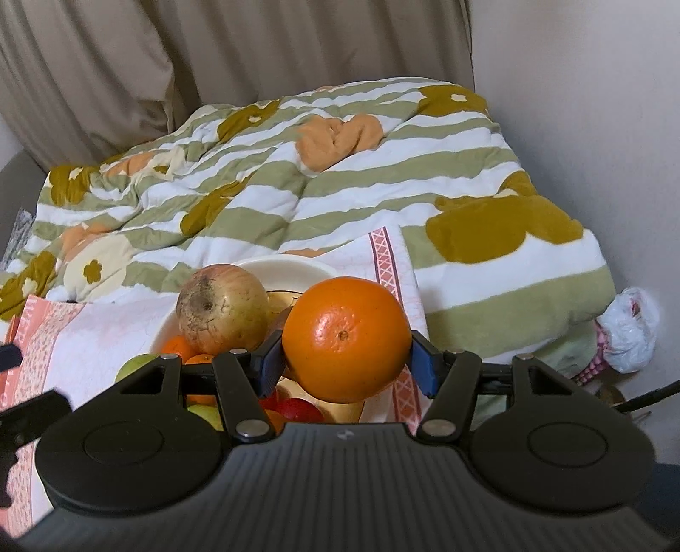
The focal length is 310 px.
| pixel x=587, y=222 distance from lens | 58 cm |
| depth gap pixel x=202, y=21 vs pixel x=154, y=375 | 77 cm |
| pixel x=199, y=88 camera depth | 108 cm |
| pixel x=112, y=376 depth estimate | 25 cm |
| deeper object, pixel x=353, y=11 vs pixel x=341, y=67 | Pixel x=341, y=67 |
